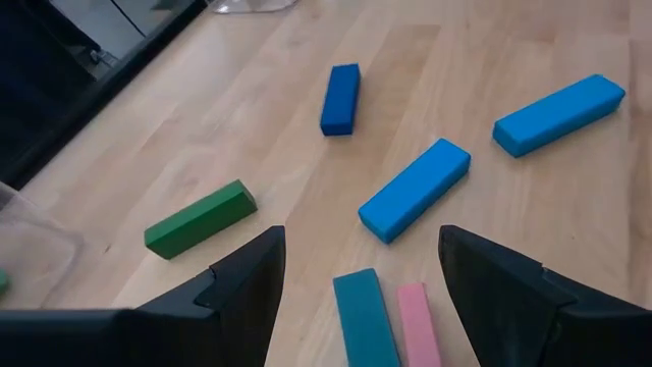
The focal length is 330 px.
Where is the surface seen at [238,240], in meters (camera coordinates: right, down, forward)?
(-0.062, 0.037, 0.230)

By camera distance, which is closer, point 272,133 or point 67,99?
point 272,133

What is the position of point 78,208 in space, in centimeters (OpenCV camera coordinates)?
(-22.5, 2.0, 29.5)

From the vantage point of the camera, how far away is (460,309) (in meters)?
0.091

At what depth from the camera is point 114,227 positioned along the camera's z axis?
26.8 cm

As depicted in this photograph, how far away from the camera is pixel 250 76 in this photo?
34.5 centimetres

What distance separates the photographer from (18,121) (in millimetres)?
1110

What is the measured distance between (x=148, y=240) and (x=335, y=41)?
25.7 cm

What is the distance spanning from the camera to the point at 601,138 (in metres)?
0.203

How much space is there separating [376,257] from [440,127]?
0.359 feet

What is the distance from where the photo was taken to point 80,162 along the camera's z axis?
13.21 inches

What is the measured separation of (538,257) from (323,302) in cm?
11.9

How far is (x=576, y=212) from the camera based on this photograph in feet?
0.596

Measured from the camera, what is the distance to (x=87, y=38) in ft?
9.163

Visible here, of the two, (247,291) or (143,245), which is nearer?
(247,291)

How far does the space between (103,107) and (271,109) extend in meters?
0.233

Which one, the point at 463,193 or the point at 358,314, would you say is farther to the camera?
the point at 463,193
